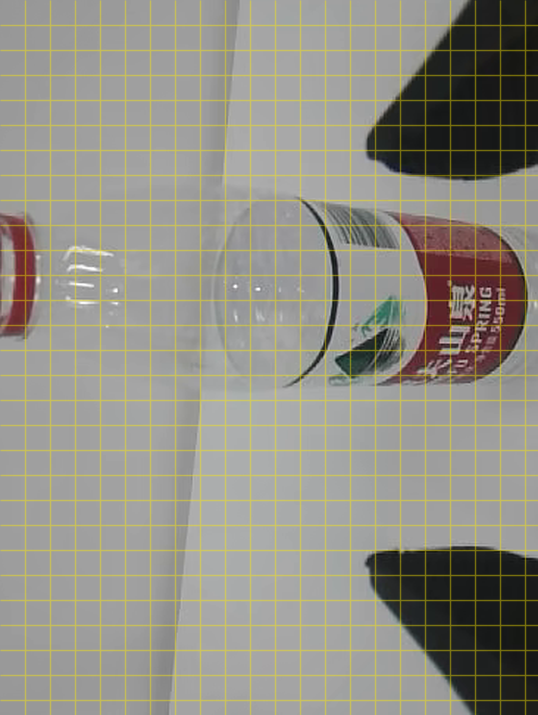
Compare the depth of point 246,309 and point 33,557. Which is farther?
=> Point 33,557
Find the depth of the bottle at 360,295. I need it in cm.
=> Roughly 21.4 centimeters
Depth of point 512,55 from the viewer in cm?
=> Roughly 8.0 centimeters
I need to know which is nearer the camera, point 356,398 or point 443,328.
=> Point 443,328
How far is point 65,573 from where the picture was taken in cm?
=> Roughly 49.7 centimeters
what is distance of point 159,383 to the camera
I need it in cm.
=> Roughly 51.3 centimeters
